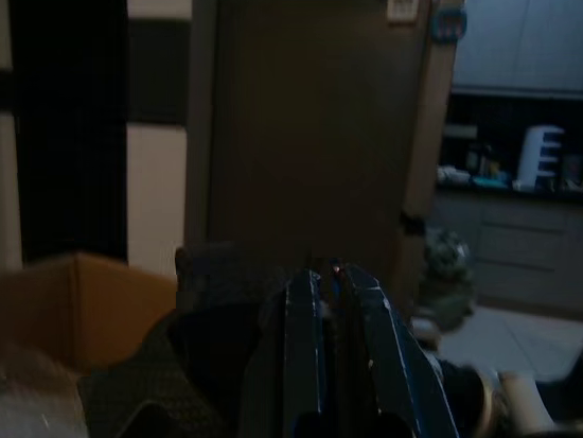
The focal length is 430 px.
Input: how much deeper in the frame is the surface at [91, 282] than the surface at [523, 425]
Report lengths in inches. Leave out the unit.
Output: 7.3
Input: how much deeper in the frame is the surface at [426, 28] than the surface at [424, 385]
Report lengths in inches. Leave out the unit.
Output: 34.5
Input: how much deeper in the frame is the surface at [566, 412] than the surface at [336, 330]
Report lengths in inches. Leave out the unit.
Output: 10.0
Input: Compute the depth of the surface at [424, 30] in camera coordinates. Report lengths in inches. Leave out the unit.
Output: 37.3
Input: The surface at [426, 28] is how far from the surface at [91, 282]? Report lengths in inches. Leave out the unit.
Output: 33.3
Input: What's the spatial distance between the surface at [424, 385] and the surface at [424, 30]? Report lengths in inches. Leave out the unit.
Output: 40.1
